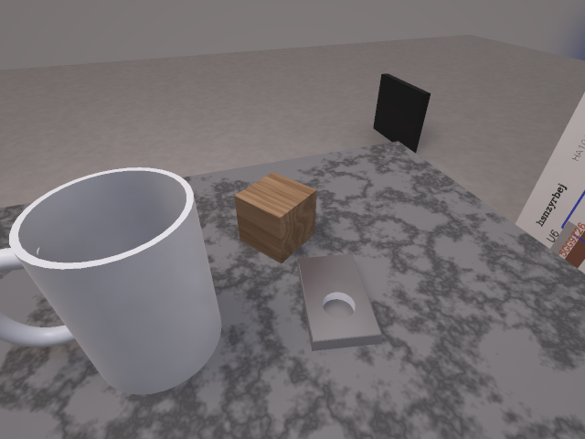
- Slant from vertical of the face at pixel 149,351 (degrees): 0 deg
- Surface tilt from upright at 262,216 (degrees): 1 deg
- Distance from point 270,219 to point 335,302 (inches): 2.8 inches
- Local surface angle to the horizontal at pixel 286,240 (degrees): 90 deg
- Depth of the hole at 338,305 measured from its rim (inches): 0.3 inches
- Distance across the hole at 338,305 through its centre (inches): 0.8 inches
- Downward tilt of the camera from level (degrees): 38 deg
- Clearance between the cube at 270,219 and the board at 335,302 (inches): 0.5 inches
